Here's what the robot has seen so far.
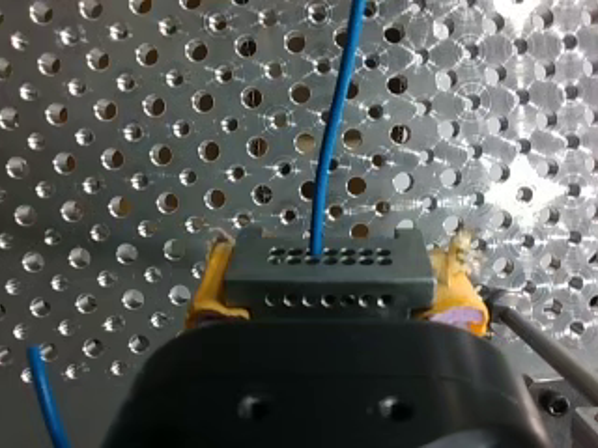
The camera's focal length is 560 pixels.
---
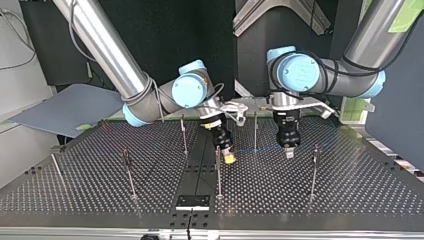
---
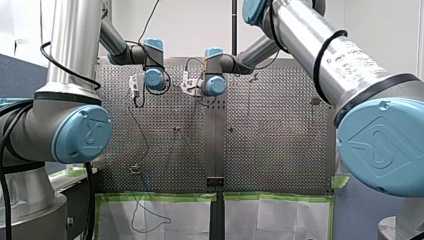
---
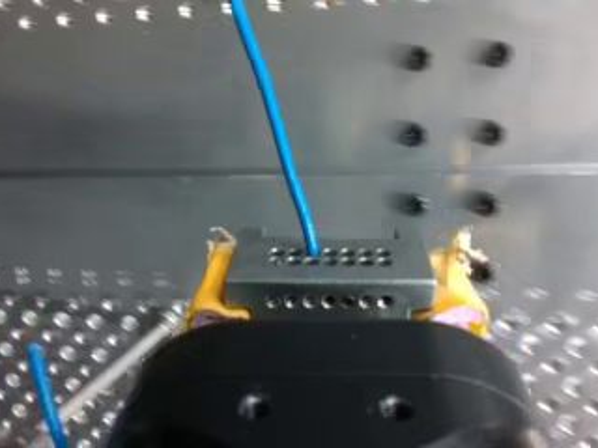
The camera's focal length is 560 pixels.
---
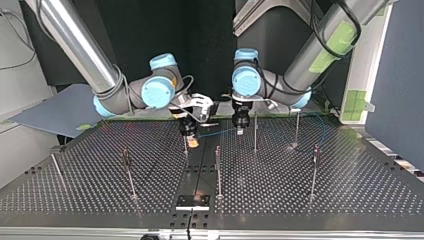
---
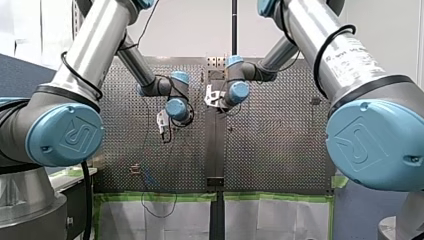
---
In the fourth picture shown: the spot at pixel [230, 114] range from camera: 25.5 cm
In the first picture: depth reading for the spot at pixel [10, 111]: 24.1 cm
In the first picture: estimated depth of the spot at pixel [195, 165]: 24.0 cm
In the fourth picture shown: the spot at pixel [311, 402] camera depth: 7.3 cm
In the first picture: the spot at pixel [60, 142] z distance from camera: 24.2 cm
